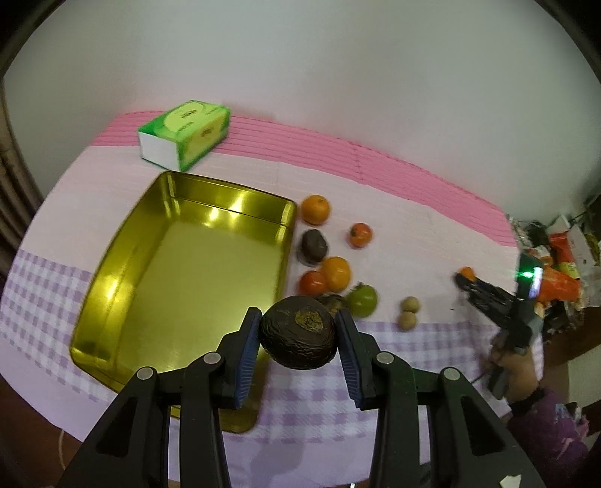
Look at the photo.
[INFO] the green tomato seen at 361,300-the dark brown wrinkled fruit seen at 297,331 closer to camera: the dark brown wrinkled fruit
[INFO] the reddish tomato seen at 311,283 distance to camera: 235 millimeters
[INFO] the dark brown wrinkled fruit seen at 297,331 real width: 35 millimeters
